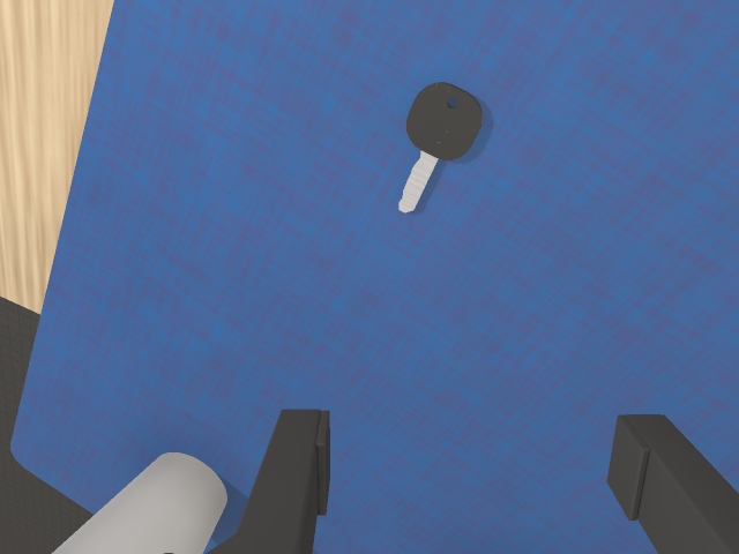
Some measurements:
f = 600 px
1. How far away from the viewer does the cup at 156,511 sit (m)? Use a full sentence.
The cup at 156,511 is at a depth of 0.34 metres.
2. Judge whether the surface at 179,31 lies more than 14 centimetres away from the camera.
Yep.
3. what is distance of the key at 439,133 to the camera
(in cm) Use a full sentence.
The distance from the camera to the key at 439,133 is 23 centimetres.
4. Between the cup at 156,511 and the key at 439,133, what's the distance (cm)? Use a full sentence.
Between the cup at 156,511 and the key at 439,133, the distance is 26 centimetres.
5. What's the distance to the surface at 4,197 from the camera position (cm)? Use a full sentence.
Relative to the camera, the surface at 4,197 sits at a depth of 33 centimetres.
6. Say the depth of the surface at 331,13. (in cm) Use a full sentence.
From the lens, the surface at 331,13 is about 23 centimetres away.
